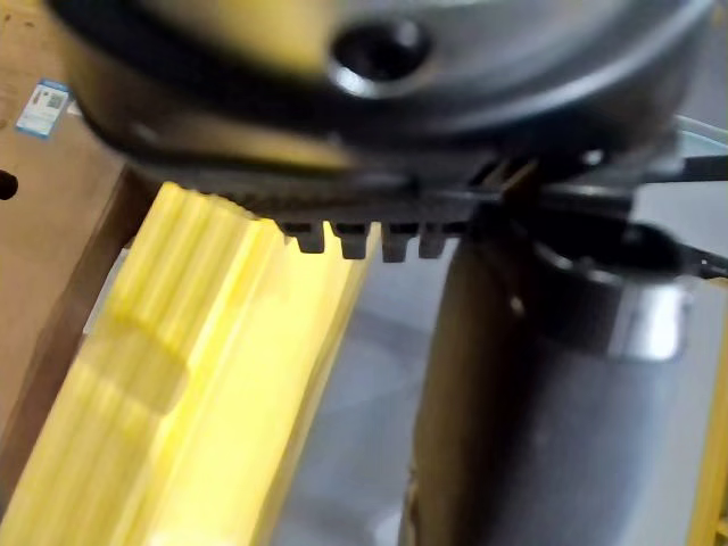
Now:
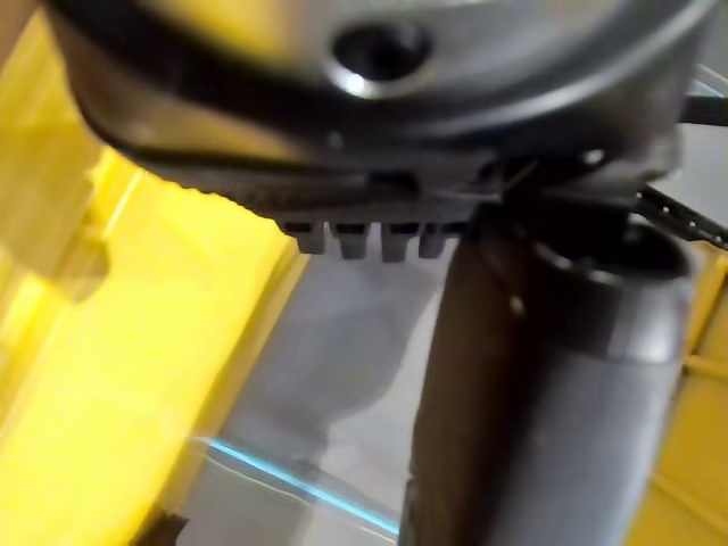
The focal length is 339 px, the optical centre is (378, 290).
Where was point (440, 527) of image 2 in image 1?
on the gripper
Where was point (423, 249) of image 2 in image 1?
on the gripper
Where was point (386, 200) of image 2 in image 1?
on the gripper
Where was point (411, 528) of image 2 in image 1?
on the gripper
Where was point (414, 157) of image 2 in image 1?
on the gripper
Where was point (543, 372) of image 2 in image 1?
on the gripper
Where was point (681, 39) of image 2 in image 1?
on the gripper
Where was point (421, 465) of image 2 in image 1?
on the gripper
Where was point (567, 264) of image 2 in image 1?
on the gripper
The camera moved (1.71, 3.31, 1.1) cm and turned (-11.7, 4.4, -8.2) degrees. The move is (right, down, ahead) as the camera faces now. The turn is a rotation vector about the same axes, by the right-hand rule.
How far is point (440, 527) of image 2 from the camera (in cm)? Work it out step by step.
Same point in image 1: it moves with the camera, so can't triangulate
Estimated depth ≈ 7.0 cm
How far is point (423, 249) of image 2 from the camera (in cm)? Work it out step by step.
Same point in image 1: it moves with the camera, so can't triangulate
Estimated depth ≈ 10.7 cm
